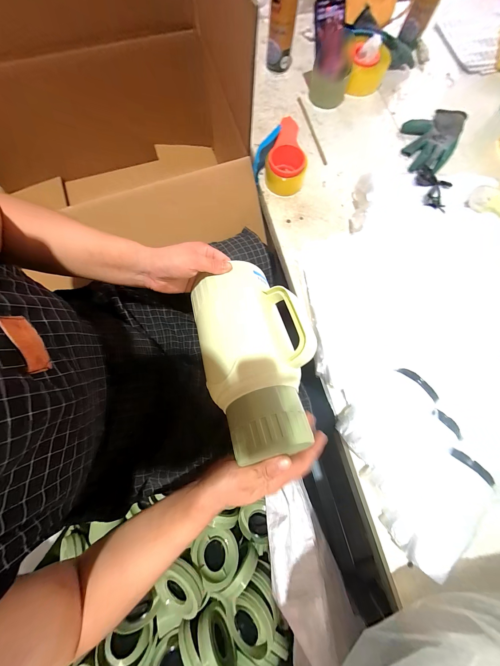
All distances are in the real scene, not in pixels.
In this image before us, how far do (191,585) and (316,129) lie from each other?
1.201 m

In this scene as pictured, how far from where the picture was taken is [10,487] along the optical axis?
17.8 centimetres

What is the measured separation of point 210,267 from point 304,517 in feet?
1.960

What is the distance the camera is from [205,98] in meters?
0.746

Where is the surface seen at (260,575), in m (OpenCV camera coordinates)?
(0.028, 0.676, 0.653)

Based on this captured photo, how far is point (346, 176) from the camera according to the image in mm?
566

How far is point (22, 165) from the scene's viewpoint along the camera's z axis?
0.849 meters

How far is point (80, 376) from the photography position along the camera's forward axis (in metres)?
0.254

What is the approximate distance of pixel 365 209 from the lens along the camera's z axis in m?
0.482

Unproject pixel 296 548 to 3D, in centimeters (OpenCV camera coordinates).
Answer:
(10.4, 48.3, 52.5)

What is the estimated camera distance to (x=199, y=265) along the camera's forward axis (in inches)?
12.87

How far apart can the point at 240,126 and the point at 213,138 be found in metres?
0.108

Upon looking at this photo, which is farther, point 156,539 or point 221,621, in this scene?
point 221,621

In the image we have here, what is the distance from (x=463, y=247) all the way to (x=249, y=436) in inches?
23.52

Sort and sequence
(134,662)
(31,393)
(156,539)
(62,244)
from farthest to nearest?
(134,662) → (62,244) → (156,539) → (31,393)

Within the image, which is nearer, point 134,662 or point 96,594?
point 96,594

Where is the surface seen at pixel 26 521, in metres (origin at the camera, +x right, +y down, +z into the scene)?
(-0.179, 0.151, 0.188)

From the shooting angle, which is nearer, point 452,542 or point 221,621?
point 452,542

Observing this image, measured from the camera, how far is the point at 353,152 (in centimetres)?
57.8

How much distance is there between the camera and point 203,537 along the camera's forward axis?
0.673m

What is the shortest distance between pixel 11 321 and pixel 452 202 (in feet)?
2.504

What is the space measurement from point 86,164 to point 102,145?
108 millimetres

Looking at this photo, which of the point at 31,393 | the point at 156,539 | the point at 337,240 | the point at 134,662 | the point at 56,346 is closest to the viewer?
the point at 31,393
